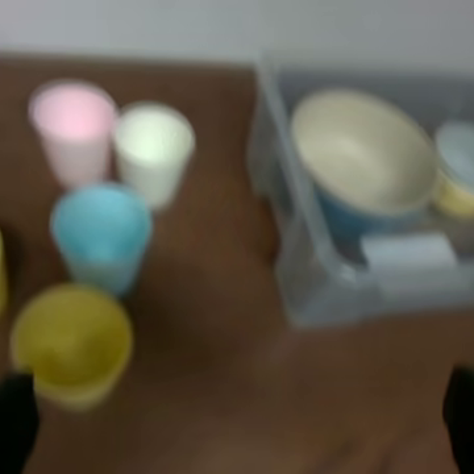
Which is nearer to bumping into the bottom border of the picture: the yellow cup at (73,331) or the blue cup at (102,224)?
the yellow cup
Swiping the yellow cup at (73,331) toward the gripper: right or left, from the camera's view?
right
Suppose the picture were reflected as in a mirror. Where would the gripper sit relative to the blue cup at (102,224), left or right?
left
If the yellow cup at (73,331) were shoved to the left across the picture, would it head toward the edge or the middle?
the edge
